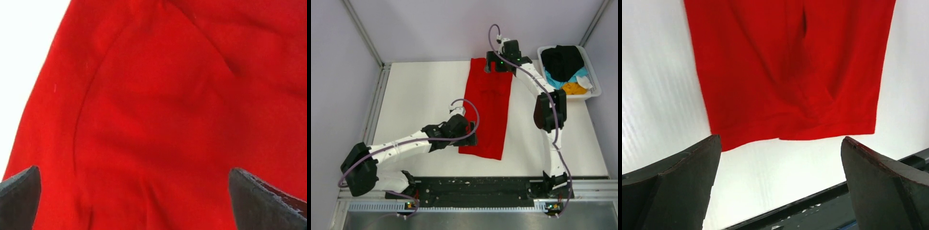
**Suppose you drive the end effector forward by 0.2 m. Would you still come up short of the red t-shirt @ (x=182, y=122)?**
No

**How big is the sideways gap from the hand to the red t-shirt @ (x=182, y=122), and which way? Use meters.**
Right by 0.038 m

